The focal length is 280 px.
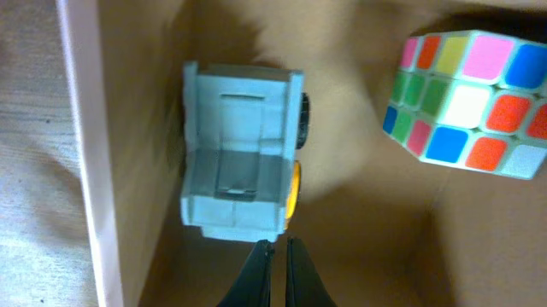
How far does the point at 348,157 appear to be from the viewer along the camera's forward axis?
0.626ft

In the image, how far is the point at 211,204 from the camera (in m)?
0.12

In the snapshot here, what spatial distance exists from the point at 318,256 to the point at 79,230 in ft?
0.64

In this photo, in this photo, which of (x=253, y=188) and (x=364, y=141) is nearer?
(x=253, y=188)

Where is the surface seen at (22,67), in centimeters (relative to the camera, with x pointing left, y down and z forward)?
(15.8, -5.4, 17.5)

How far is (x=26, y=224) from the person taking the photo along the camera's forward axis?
22.3 cm

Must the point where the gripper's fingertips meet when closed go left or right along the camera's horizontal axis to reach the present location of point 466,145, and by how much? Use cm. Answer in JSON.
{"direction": "right", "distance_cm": 8.9}

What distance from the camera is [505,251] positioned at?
14.2 cm

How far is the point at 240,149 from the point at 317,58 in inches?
3.22

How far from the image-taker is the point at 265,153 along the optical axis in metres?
0.12

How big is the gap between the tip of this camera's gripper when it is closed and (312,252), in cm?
14.1

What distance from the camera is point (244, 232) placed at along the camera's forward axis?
0.414 feet

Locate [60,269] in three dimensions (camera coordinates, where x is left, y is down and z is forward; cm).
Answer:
(18.5, 10.3, 24.1)

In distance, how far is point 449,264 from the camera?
17.8 centimetres

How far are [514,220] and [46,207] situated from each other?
0.31 m

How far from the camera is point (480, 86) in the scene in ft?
0.38

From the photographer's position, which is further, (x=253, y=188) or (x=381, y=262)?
(x=381, y=262)

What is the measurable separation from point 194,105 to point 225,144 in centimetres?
2.1

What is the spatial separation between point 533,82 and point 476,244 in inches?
3.79

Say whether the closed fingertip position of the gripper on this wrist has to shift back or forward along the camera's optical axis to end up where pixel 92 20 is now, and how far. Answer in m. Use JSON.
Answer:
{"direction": "back", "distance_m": 0.023}

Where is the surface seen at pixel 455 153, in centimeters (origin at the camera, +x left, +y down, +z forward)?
(-8.5, 0.0, 12.6)

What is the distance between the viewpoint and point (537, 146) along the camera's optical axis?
0.408 feet

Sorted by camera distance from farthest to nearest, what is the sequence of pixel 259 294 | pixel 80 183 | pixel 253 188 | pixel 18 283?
pixel 18 283 → pixel 80 183 → pixel 253 188 → pixel 259 294

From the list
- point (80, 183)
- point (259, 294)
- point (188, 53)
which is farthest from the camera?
point (80, 183)

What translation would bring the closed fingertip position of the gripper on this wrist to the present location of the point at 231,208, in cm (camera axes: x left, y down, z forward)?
(1.7, -1.1, 2.3)

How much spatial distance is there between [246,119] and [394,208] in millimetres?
147

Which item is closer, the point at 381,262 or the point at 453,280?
the point at 453,280
